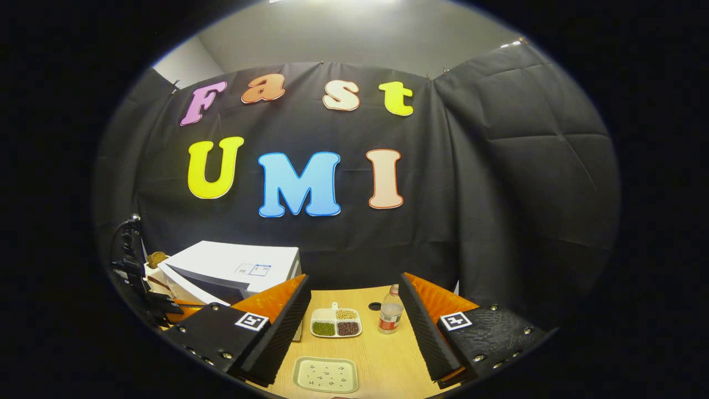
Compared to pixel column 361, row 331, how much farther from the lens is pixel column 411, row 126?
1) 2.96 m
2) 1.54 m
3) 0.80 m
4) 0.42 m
4)
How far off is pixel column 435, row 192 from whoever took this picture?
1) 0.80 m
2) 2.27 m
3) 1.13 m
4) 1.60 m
1)
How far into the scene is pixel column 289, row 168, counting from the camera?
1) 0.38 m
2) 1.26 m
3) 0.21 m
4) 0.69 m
4)
